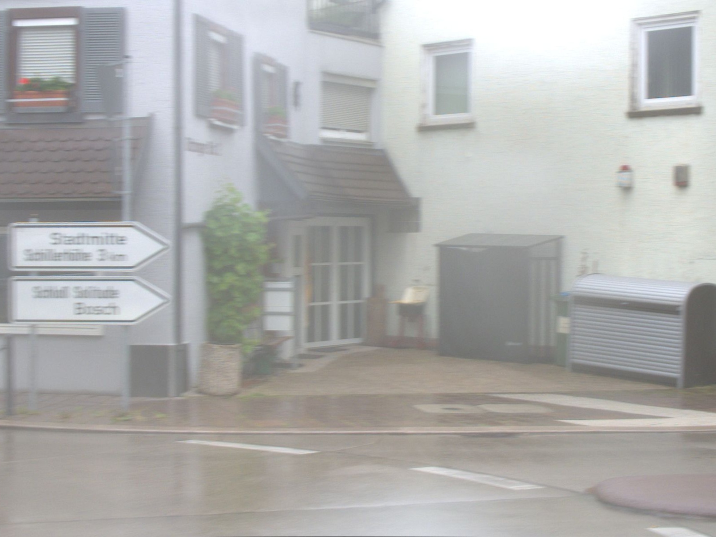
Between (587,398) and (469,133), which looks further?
(469,133)

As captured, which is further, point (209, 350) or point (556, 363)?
point (556, 363)

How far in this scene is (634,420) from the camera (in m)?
16.6

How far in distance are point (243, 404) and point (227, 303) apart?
5.30 ft

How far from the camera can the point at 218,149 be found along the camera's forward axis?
18713mm

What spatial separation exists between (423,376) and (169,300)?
5380 mm

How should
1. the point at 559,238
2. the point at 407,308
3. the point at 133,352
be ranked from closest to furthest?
the point at 133,352 → the point at 559,238 → the point at 407,308

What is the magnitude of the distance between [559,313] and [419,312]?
2687 mm

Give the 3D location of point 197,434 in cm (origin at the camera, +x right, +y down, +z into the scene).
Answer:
(-167, 171, 1590)

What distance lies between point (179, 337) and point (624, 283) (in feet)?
21.5

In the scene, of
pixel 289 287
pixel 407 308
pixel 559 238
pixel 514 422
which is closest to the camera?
pixel 514 422

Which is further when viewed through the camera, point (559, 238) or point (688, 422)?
point (559, 238)

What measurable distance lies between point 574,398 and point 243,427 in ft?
15.2

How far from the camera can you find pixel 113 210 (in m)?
18.0

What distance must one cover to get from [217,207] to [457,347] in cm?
606

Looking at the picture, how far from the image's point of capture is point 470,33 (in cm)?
2429

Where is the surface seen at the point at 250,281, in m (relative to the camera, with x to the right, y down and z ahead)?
(-1.31, 0.15, 18.72)

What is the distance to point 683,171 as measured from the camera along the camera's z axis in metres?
21.3

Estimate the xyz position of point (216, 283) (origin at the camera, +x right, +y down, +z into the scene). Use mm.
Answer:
(-1730, 178, 18714)

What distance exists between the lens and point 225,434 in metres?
15.2

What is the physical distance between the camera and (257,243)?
18.9m

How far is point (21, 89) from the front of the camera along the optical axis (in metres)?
16.0

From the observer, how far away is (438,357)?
2289 cm
